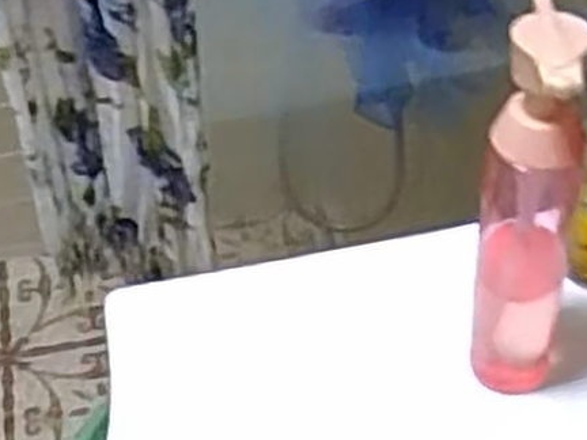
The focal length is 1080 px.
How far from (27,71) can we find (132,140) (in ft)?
0.30

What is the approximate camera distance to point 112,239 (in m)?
0.78

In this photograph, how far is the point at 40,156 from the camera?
27.06 inches

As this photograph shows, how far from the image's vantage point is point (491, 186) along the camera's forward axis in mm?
583

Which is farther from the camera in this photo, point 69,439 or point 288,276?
point 69,439

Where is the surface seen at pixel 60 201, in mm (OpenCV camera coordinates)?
(-157, -12, 729)

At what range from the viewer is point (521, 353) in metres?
0.66

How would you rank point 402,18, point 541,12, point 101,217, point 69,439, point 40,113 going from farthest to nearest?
point 69,439 > point 402,18 > point 101,217 > point 40,113 > point 541,12

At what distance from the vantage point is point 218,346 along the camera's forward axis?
27.60 inches

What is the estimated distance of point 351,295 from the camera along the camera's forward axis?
740mm

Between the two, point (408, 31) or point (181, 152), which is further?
point (408, 31)

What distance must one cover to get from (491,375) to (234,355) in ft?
0.54

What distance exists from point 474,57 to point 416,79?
0.06 meters

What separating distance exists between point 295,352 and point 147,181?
15.8 cm

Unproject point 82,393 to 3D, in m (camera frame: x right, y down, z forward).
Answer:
(-0.366, 0.300, 1.870)

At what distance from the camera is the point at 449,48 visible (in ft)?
2.99

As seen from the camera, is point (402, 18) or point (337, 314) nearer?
point (337, 314)

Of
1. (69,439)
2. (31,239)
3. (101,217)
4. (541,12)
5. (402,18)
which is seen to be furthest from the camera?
(31,239)

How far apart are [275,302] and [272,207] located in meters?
0.70

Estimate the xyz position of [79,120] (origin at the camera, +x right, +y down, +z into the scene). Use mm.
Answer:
(-142, -66, 717)

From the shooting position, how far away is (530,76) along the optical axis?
0.52m

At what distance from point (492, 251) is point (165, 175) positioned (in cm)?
25.6

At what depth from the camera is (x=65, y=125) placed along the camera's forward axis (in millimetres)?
707
